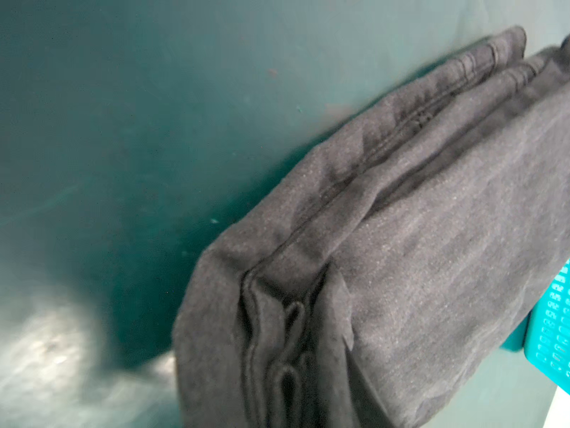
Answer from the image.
Prompt: How far into the scene is the surface at 411,217, counting from the camera?
Response: 4.5 in

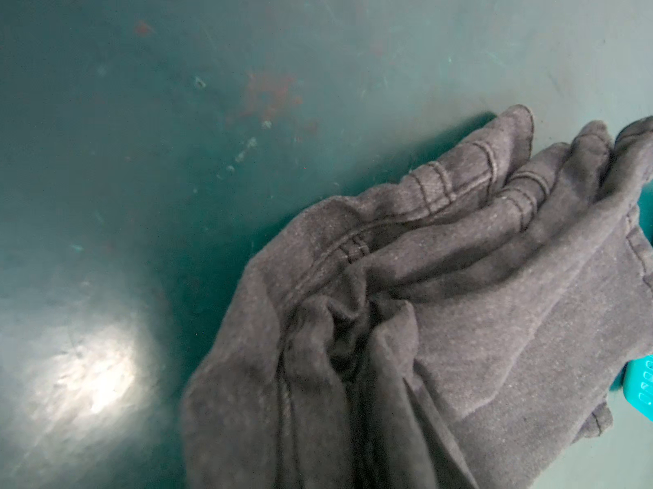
Prompt: How far into the scene is the surface at 396,268, counting from the camera?
Response: 3.9 in

